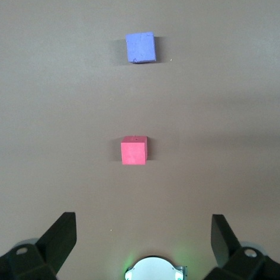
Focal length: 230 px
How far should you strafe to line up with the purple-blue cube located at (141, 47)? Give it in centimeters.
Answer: 3.0 cm left
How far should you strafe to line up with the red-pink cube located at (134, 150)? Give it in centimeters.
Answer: 5.3 cm left
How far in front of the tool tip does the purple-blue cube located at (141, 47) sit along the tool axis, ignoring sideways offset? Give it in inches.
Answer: About 14.5 in
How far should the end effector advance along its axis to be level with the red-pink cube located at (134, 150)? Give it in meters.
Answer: About 0.417 m
